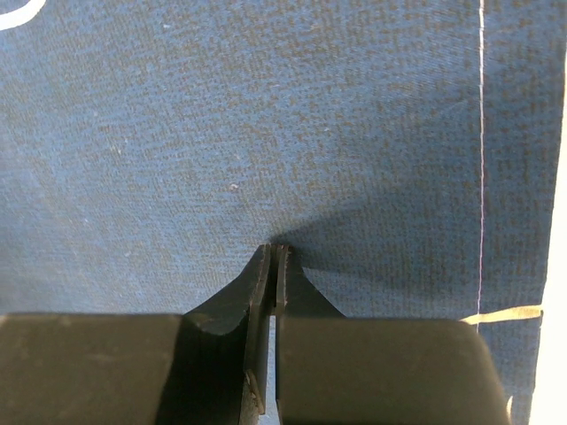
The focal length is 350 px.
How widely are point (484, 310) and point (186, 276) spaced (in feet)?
0.435

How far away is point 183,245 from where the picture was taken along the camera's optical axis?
166mm

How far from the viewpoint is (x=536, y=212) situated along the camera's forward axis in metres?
0.104

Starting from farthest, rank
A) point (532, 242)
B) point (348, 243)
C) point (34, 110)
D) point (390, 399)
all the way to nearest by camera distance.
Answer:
point (34, 110) → point (348, 243) → point (532, 242) → point (390, 399)

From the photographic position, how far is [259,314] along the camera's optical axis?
0.255 feet

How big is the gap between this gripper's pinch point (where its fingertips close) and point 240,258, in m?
0.019

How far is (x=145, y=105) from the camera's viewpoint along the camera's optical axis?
0.451ft

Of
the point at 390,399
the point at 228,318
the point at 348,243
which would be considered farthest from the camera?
the point at 348,243

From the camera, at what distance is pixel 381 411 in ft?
0.093

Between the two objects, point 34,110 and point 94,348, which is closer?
point 94,348

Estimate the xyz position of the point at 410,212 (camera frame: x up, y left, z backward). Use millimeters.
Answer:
(-1, -41, -119)

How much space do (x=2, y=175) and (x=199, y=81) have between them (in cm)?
14.7

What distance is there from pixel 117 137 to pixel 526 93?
0.492 ft

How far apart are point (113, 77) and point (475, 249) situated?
5.88 inches

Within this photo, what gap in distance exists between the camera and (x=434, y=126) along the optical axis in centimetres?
10.4

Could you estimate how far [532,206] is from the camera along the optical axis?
0.104 metres

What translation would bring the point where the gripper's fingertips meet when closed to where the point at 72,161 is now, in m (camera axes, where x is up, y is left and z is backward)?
(0.043, 0.100, -0.018)

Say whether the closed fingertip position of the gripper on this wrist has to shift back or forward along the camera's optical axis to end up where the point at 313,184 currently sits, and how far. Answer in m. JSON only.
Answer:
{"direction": "back", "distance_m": 0.022}

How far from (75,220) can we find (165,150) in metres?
0.083

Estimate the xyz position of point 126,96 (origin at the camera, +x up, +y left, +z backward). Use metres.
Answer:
(0.046, 0.067, -0.139)

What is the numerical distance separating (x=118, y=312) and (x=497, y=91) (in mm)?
224

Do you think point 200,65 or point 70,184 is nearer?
point 200,65

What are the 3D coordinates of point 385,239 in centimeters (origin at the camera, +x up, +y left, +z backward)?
(-1.1, -3.4, -12.7)

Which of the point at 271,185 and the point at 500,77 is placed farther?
the point at 271,185

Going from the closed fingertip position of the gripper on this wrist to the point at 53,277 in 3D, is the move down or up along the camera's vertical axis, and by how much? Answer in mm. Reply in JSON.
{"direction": "down", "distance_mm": 25}

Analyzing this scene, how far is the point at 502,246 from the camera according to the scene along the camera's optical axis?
11.2 cm

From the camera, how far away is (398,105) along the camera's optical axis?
4.14 inches
